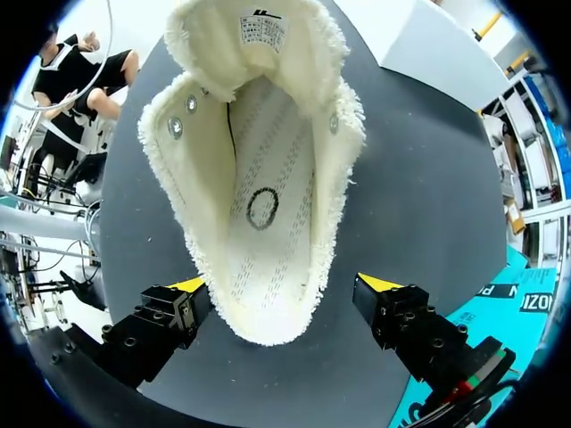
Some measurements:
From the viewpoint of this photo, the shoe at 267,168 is 14.7 centimetres away.
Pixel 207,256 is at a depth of 9.3 centimetres.
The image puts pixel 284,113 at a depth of 15.8 centimetres.
